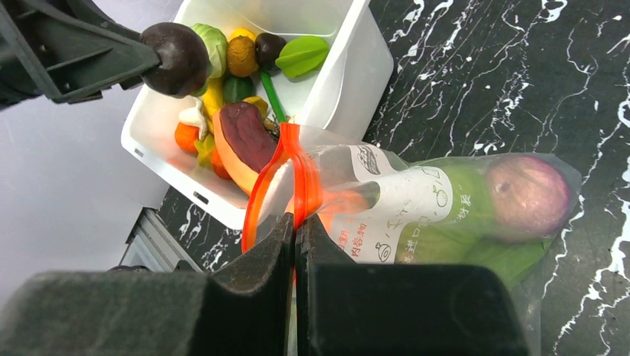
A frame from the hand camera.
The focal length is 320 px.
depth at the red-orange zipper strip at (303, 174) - 131 millimeters
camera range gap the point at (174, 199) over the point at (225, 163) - 223 millimeters
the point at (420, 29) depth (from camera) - 448 millimeters
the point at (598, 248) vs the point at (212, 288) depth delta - 238 millimeters
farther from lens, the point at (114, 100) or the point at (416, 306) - the point at (114, 100)
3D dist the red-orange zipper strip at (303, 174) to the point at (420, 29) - 410 millimeters
